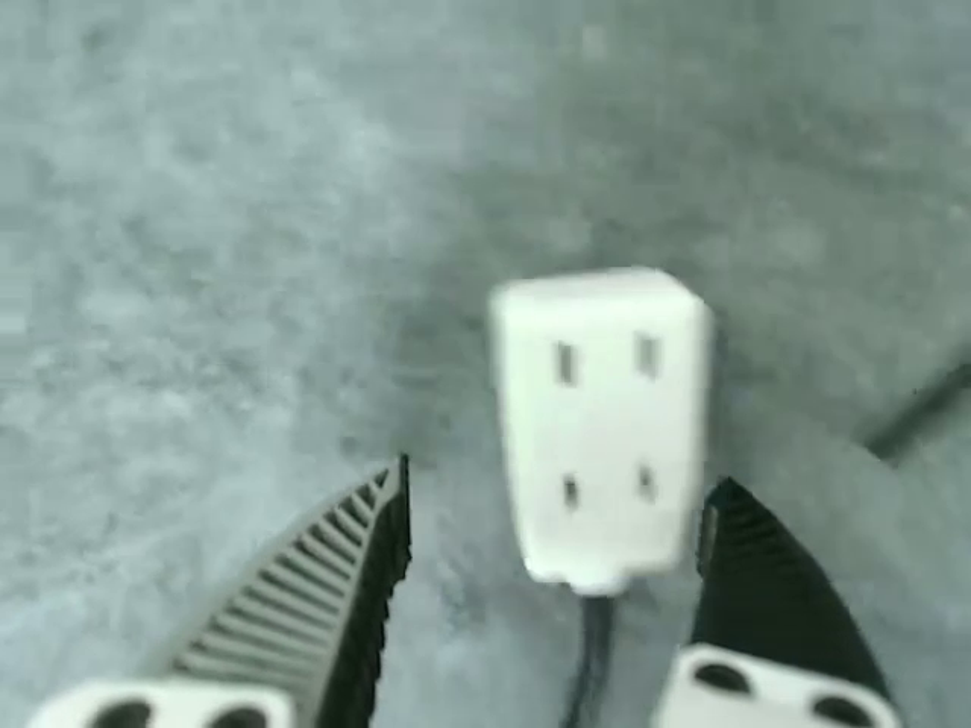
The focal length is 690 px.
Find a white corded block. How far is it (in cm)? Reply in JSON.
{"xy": [601, 352], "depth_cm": 9.3}
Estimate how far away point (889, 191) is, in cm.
10.4
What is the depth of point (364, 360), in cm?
11.1
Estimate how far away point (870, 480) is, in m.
0.122
